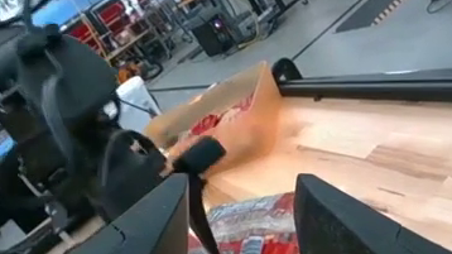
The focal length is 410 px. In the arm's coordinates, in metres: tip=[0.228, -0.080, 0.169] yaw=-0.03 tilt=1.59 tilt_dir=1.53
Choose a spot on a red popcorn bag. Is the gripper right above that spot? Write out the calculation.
Red popcorn bag: pixel (251, 223)
Where the gripper would land: below the picture
Gap right in the picture ≈ -0.066 m
Gap up in the picture ≈ 0.260 m
Picture right, in the arm's axes = (cos(yaw), sin(yaw)) = (cos(-0.03), sin(-0.03)) = (1.000, -0.030)
Picture up, in the arm's axes = (-sin(yaw), cos(yaw)) = (0.030, 1.000)
Move = gap right × picture right + gap up × picture up = -0.066 × (1.000, -0.030) + 0.260 × (0.030, 1.000) = (-0.058, 0.262) m
Goal = tip + move = (0.228, -0.080) + (-0.058, 0.262) = (0.170, 0.182) m
Length of the move = √((-0.058)² + 0.262²) = 0.268 m
Lined up (within 0.02 m)? 0.268 ≥ 0.02, so no
